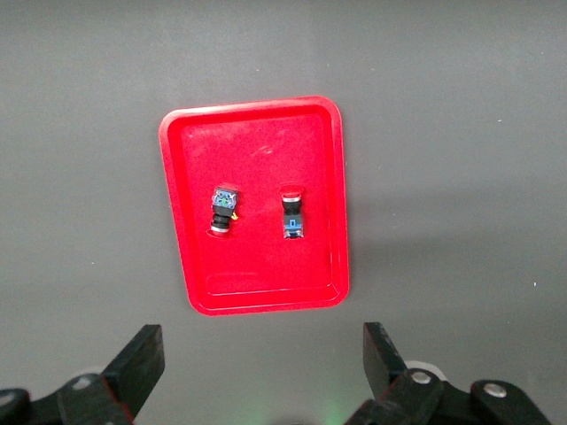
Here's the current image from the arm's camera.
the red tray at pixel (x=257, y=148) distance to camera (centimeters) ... 53.0
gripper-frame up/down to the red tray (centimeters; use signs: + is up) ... 13.4
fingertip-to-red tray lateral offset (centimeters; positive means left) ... 3.5
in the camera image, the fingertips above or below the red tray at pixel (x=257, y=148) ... below
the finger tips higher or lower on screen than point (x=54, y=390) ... higher
